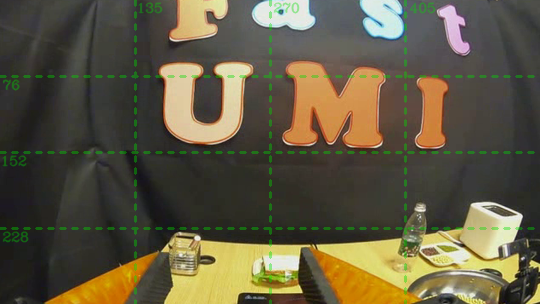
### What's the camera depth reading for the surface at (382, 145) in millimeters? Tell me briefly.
The surface at (382, 145) sits about 921 mm away.

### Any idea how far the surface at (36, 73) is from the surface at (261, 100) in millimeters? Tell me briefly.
My estimate is 723 mm.

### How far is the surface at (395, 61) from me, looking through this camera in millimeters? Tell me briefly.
Estimated at 904 mm.

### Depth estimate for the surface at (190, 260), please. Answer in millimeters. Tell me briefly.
Depth: 602 mm.

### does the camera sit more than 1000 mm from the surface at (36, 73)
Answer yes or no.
No.

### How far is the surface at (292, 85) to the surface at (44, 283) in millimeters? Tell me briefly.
Somewhere around 1096 mm.

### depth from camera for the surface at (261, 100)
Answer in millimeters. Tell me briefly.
890 mm, roughly.

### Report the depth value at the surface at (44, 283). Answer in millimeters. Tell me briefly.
Estimated at 509 mm.

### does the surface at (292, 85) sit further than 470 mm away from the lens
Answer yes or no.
Yes.

